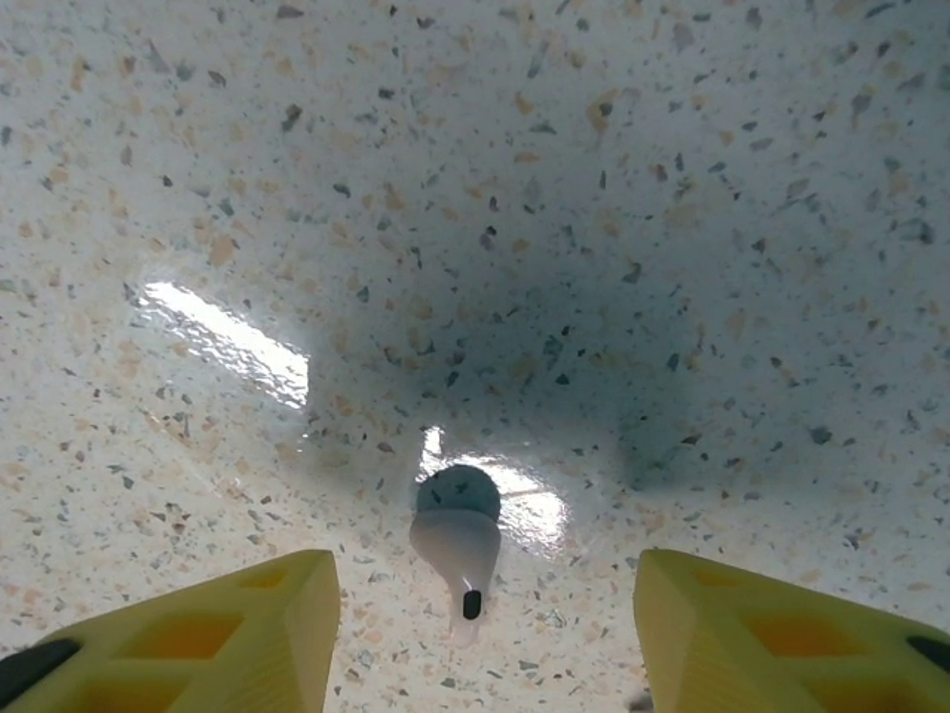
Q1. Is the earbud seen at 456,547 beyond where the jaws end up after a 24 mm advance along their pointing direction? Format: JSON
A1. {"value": false}

